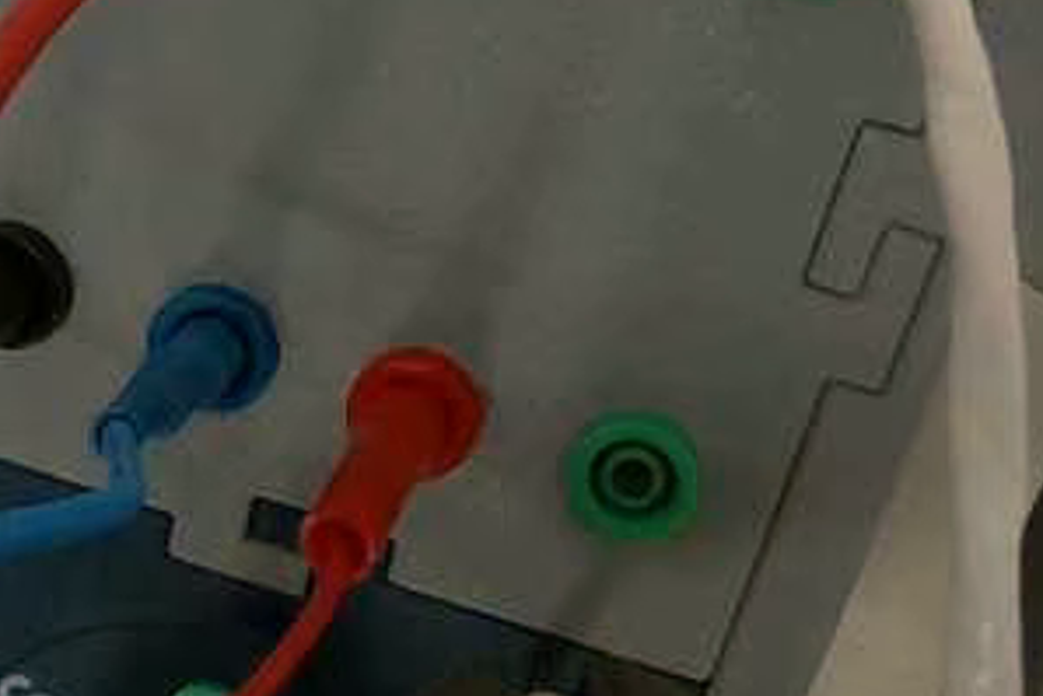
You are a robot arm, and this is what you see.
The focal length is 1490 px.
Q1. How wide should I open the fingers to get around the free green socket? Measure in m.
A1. 0.013 metres

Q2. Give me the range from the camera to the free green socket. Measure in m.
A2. 0.154 metres

